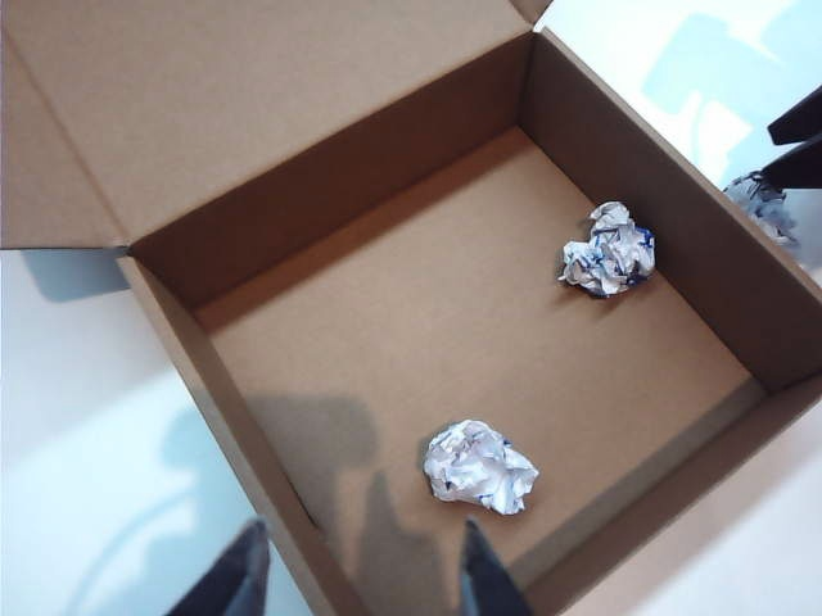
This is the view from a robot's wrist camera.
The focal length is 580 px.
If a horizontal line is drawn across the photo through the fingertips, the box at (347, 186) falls above it.
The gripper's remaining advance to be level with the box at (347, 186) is 8 in.
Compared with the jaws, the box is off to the left.
